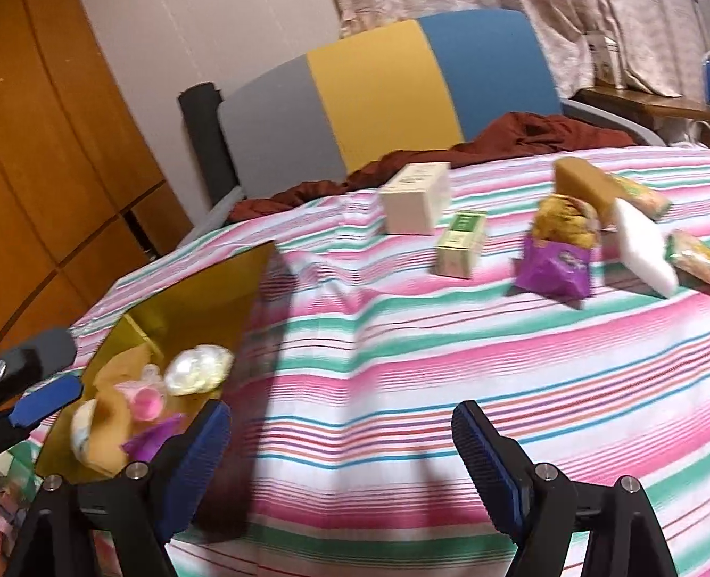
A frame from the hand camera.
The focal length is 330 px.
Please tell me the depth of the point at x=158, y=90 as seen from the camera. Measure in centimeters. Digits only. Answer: 108.2
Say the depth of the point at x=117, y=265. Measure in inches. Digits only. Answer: 39.1
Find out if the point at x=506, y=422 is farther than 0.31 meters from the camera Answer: No
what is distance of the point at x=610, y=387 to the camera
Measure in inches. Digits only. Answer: 5.6
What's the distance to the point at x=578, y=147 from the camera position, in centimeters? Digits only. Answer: 53.9
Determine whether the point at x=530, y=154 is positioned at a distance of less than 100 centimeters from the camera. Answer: Yes
